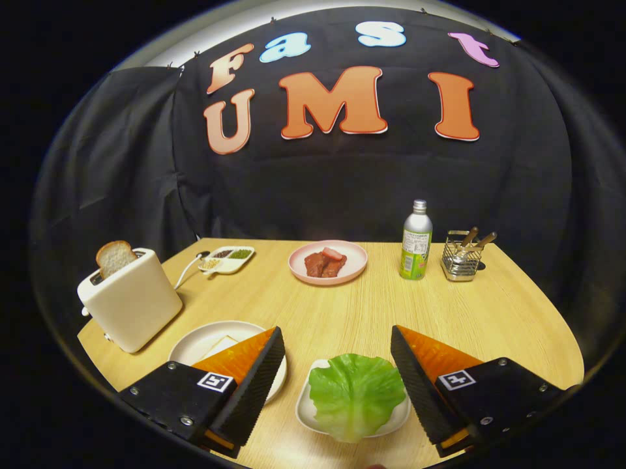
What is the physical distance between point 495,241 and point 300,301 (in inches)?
28.00

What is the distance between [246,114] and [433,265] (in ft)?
2.94

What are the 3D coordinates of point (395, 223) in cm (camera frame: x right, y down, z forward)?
(27.7, -4.4, 68.3)

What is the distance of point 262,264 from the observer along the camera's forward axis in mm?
601

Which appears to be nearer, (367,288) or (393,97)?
(367,288)

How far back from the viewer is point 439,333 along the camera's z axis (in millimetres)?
262

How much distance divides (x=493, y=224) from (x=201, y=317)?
910 mm

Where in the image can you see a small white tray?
(308, 412)

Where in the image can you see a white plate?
[203, 341]

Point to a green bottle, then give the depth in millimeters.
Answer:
(416, 241), 382 millimeters

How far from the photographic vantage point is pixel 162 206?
0.92 meters

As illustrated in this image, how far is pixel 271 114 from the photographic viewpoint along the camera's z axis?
0.67 metres

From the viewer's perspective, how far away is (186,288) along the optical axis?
0.49 meters

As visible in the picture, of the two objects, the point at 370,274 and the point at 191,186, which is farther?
the point at 191,186

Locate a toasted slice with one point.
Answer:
(113, 256)

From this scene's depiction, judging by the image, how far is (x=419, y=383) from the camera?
2.52 inches

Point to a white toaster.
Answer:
(128, 300)

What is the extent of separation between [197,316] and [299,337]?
233 mm

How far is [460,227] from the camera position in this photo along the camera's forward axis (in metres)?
0.60

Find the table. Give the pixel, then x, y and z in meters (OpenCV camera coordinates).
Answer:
(334, 305), at (0.038, 0.156, 0.387)

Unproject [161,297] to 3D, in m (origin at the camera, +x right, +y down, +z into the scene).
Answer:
(-0.307, 0.135, 0.328)

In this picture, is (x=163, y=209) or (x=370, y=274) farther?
(x=163, y=209)

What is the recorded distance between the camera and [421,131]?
52.9 centimetres
